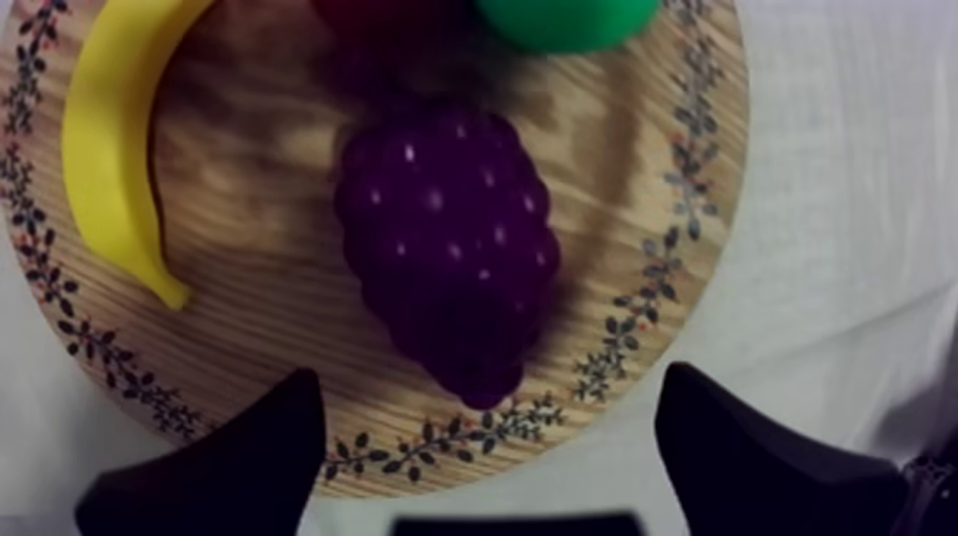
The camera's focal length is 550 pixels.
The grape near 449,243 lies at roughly 6.4 inches from the camera.
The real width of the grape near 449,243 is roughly 2.5 inches.
